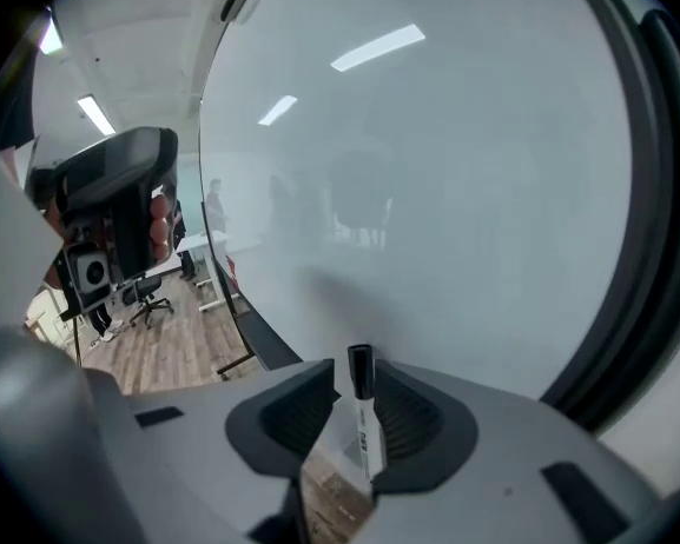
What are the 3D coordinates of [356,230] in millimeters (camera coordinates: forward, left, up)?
(114, -11, 28)

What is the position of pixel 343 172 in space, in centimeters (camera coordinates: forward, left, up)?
(10.9, -0.2, 6.6)

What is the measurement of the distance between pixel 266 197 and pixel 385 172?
166 mm

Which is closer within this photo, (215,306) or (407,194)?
(407,194)

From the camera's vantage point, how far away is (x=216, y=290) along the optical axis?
2.21 metres

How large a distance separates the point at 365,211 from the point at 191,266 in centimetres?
373.8

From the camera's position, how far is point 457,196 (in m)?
0.07

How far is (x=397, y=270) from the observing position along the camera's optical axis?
0.10 m

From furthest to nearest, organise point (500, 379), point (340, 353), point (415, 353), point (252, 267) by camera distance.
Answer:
point (252, 267)
point (340, 353)
point (415, 353)
point (500, 379)

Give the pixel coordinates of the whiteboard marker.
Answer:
[367, 430]

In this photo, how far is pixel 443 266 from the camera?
0.08 meters

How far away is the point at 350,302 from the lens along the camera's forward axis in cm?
13.9

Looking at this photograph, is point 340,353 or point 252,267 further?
point 252,267

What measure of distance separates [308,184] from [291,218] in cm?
4.2

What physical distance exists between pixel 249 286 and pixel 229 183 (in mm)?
232

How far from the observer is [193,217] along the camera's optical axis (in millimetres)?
3153

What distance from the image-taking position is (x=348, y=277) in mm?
132

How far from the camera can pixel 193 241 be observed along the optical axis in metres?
2.19
